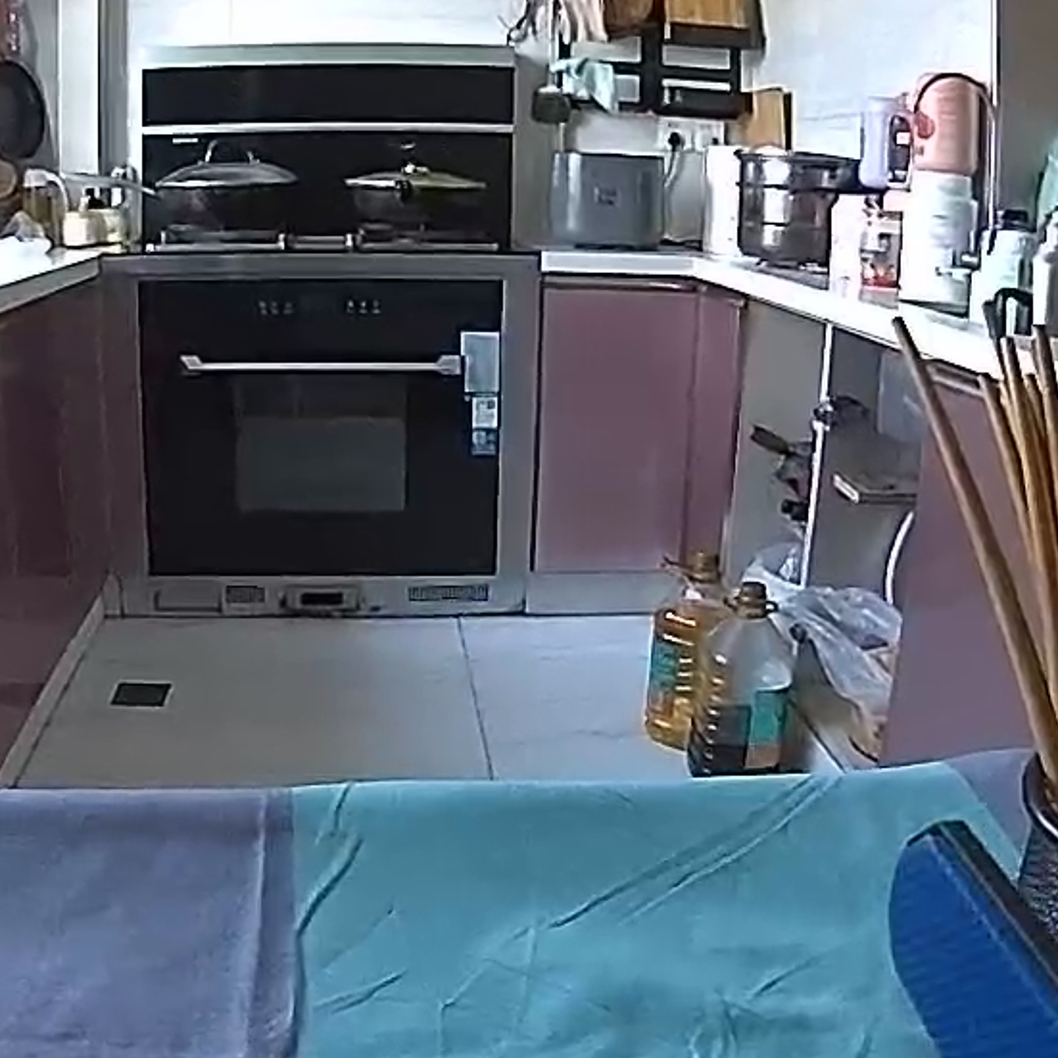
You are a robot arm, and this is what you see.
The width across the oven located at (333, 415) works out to 0.8 m.
